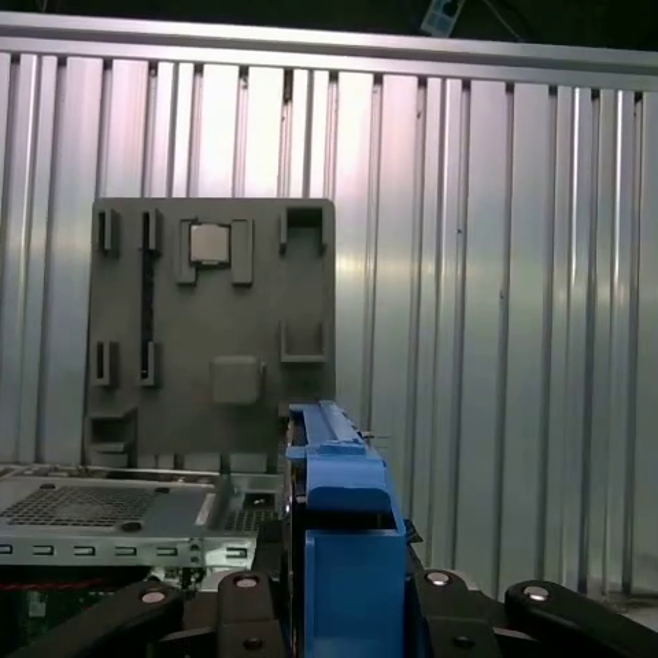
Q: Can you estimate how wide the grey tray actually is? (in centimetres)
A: 20.8 centimetres.
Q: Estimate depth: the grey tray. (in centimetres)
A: 46.3 centimetres.
